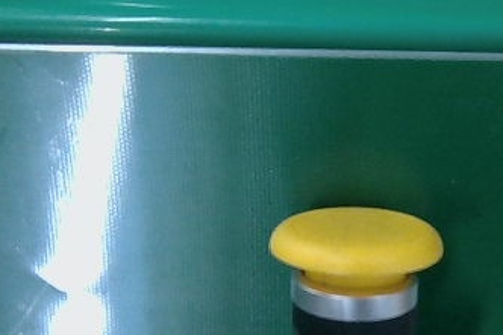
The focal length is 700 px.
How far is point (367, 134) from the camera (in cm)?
17.1
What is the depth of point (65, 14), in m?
0.214
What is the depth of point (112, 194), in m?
0.175
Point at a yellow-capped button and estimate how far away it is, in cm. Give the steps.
Pixel: (361, 252)
Opposite edges: (270, 245), (440, 256)
Span in pixels = sqrt((440 - 270)**2 + (256 - 245)**2) = 170 px
Real span ~ 4.0 cm
Depth = focal length * real span / span in pixels = 700 * 4.0 / 170 = 16.5 cm
